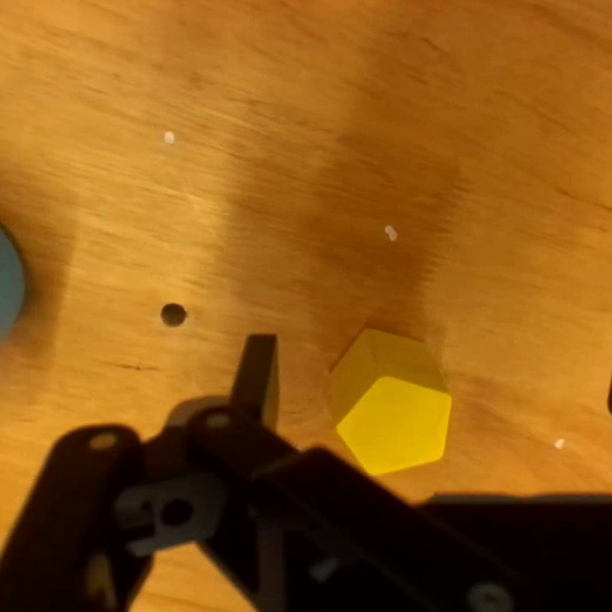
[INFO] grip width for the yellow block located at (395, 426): 40mm
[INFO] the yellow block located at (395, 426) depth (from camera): 202mm
